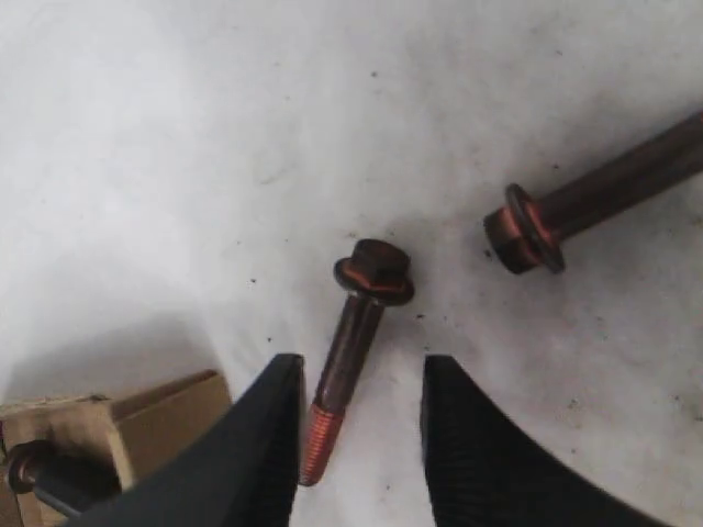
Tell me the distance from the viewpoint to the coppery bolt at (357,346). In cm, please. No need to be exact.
14 cm
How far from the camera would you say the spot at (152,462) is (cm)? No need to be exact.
14 cm
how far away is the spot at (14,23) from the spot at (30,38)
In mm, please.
11 mm
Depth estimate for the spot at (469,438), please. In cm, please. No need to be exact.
9 cm
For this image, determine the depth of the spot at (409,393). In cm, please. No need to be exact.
15 cm
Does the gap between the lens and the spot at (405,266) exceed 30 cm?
no
